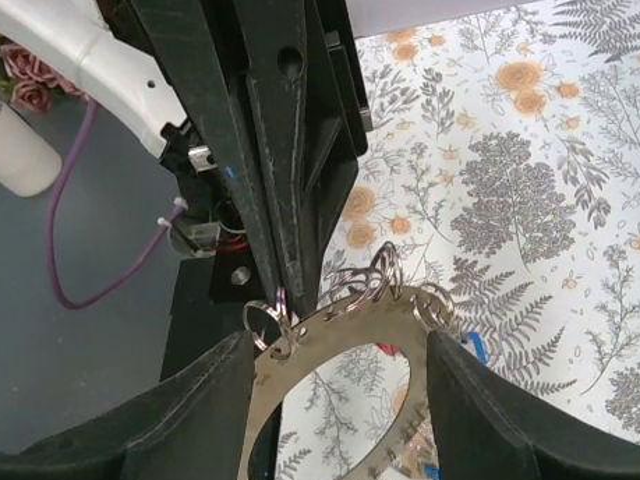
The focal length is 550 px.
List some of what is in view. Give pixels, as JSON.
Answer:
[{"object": "keyring", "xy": [262, 465]}]

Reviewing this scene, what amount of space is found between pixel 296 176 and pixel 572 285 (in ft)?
1.11

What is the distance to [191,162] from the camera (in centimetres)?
45.3

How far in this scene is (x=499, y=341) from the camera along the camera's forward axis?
42.7cm

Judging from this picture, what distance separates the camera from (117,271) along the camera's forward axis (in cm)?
60.9

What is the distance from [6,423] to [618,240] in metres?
0.60

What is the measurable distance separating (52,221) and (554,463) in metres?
0.66

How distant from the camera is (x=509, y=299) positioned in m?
0.44

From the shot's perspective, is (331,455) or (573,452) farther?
(331,455)

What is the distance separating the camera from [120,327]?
0.56 meters

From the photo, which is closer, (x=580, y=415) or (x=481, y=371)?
(x=481, y=371)

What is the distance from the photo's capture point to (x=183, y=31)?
6.79 inches

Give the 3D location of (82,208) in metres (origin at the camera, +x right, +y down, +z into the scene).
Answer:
(-0.292, -0.038, 0.689)

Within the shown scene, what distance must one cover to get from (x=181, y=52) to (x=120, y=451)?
13.7cm

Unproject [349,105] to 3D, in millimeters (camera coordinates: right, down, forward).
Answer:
(12, -52, 215)

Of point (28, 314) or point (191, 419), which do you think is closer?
point (191, 419)

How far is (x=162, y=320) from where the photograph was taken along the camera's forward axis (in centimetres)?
55.0

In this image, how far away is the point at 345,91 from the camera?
0.21 metres
